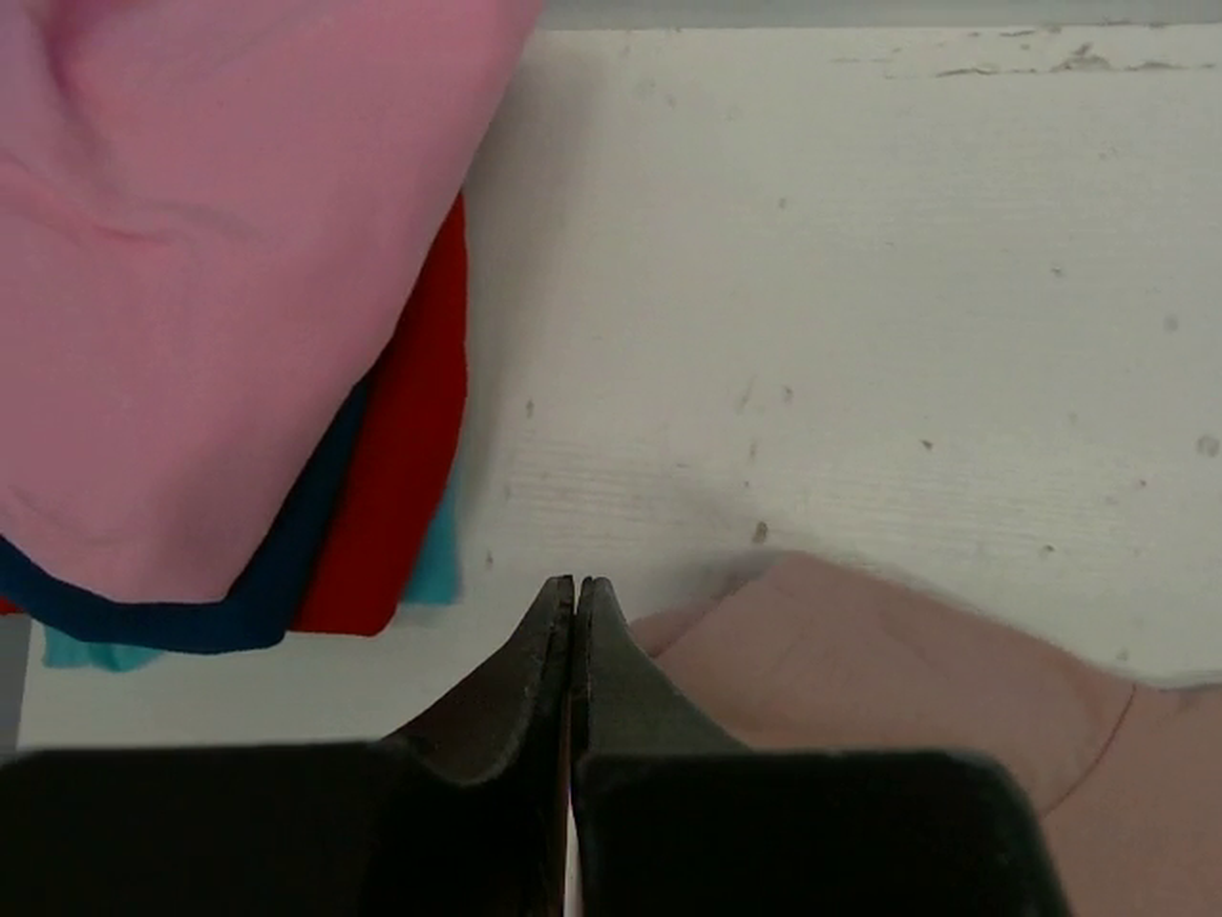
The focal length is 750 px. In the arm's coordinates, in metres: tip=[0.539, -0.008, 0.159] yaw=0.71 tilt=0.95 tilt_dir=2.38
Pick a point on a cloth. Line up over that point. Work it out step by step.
Cloth: pixel (821, 658)
Where the gripper would land: (650, 563)
Error right in the picture ≈ 0.064 m
Error up in the picture ≈ -0.035 m
Picture right, in the arm's axes = (cos(yaw), sin(yaw)) = (cos(0.71), sin(0.71)) = (0.758, 0.652)
Picture up, in the arm's axes = (-sin(yaw), cos(yaw)) = (-0.652, 0.758)
Move = error right × picture right + error up × picture up = 0.064 × (0.758, 0.652) + (-0.035) × (-0.652, 0.758) = (0.071, 0.015) m
New position = tip + move = (0.539, -0.008) + (0.071, 0.015) = (0.610, 0.007) m
Distance to move = √(0.071² + 0.015²) = 0.073 m
Lined up before moving (within 0.02 m)? 0.073 ≥ 0.02, so no
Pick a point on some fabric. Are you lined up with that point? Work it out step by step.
Fabric: pixel (417, 396)
Where the gripper would land: (650, 563)
Error right in the picture ≈ -0.078 m
Error up in the picture ≈ 0.059 m
Picture right, in the arm's axes = (cos(yaw), sin(yaw)) = (cos(0.71), sin(0.71)) = (0.758, 0.652)
Picture up, in the arm's axes = (-sin(yaw), cos(yaw)) = (-0.652, 0.758)
Move = error right × picture right + error up × picture up = -0.078 × (0.758, 0.652) + 0.059 × (-0.652, 0.758) = (-0.098, -0.006) m
New position = tip + move = (0.539, -0.008) + (-0.098, -0.006) = (0.441, -0.014) m
Distance to move = √((-0.098)² + (-0.006)²) = 0.098 m
Lined up (within 0.02 m)? 0.098 ≥ 0.02, so no
